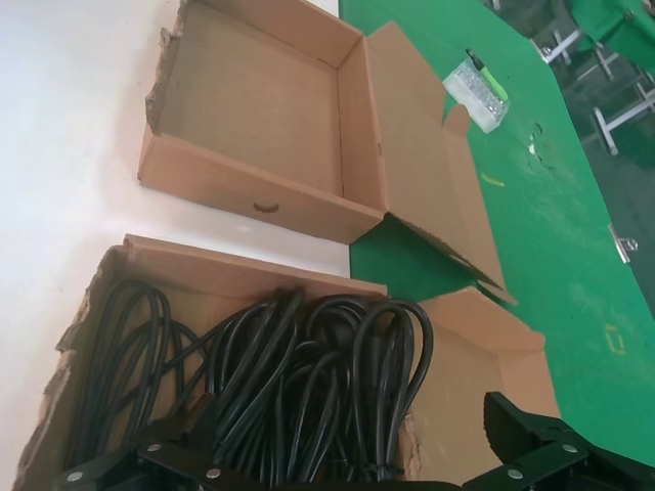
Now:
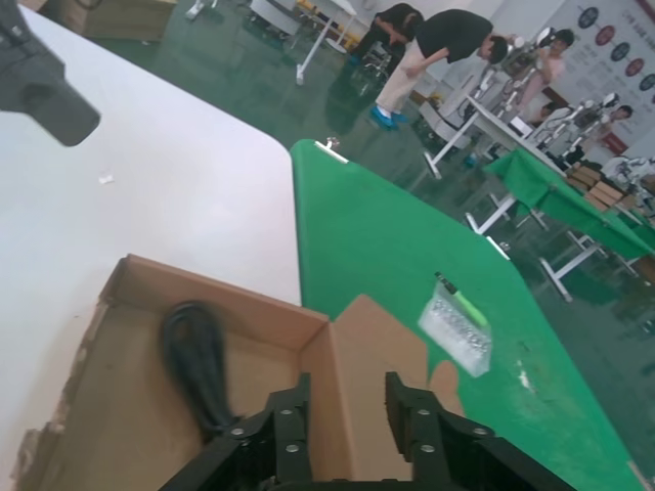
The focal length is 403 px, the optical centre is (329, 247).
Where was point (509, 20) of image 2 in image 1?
out of view
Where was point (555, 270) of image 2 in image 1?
[607, 122]
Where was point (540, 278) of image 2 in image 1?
[590, 130]
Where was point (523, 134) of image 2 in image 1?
out of view
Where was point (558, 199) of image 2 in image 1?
[632, 32]
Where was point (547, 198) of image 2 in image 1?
[618, 30]
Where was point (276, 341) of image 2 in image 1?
[319, 54]
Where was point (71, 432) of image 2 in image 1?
[178, 66]
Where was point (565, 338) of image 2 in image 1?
[599, 188]
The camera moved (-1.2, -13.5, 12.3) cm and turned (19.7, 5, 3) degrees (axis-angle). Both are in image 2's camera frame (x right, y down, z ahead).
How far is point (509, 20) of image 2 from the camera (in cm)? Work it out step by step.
Match in image 1: out of view, so can't triangulate
Estimated depth ≈ 399.1 cm
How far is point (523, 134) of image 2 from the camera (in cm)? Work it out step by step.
Match in image 1: out of view, so can't triangulate
Estimated depth ≈ 351.7 cm
